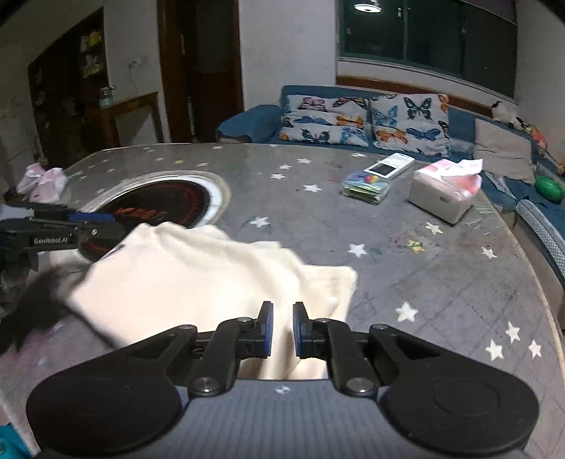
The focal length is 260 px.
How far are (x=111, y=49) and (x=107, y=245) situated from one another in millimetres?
3175

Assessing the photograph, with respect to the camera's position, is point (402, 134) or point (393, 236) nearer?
point (393, 236)

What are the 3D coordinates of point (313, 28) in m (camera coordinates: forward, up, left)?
(1.551, 1.720, -0.251)

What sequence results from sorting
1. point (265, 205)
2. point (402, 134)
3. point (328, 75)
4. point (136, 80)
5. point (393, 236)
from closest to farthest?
point (393, 236), point (265, 205), point (402, 134), point (328, 75), point (136, 80)

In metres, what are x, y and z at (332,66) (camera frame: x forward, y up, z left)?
(1.740, 1.431, -0.408)

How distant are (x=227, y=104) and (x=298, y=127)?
3.735ft

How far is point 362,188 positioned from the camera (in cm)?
37.7

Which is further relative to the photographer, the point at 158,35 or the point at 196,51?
the point at 196,51

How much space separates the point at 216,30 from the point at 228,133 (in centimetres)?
166.8

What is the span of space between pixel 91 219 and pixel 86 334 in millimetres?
123

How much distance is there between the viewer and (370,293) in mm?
239

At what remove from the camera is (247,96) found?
6.689ft

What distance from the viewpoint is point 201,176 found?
48.2 cm

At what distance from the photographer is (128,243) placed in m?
0.283

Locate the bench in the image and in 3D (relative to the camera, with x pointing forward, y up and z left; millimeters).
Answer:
(441, 282), at (244, -41, -173)

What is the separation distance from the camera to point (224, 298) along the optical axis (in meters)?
0.205

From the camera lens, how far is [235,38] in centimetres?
171.3

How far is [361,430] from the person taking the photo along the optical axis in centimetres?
4.1

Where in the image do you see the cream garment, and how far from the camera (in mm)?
[198,279], 232 mm
